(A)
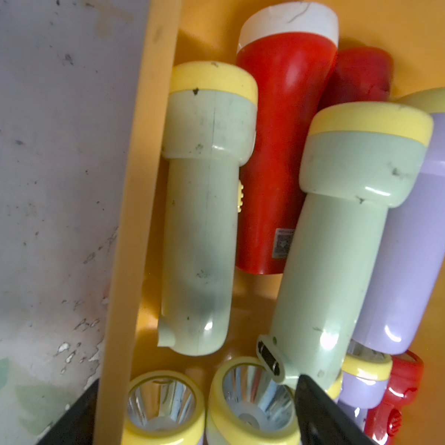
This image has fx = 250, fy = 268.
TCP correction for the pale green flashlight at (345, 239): Right 5.7 centimeters, up 4.2 centimeters
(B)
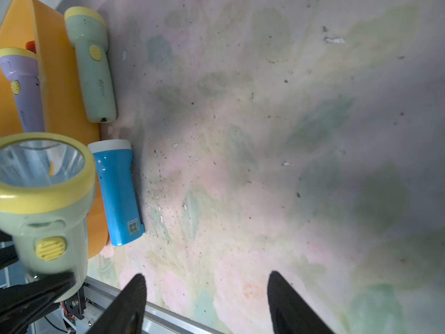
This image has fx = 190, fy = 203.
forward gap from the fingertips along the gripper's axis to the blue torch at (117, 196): 12.0 centimeters
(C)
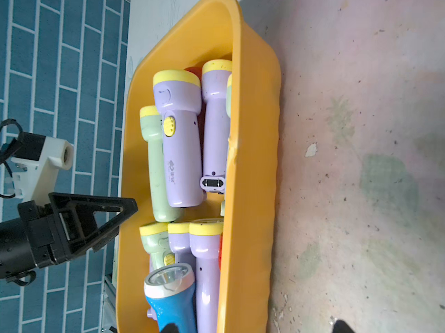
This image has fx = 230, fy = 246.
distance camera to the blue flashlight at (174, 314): 21.9 centimeters
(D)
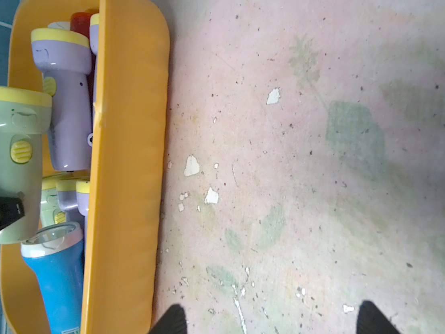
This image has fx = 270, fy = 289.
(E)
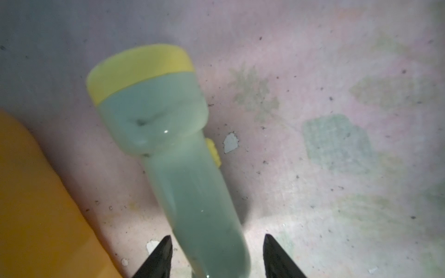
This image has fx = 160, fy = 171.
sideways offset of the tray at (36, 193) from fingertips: Left 11.1 centimeters
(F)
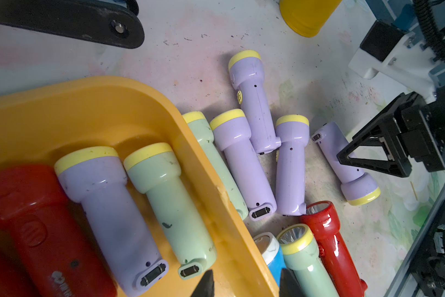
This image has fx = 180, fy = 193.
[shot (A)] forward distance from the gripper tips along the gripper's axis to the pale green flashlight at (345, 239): 2.7 centimeters
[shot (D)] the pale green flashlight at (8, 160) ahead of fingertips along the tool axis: 13.2 centimeters
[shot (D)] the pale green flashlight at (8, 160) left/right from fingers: Left 20.9 centimeters
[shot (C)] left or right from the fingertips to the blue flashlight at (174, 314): Left
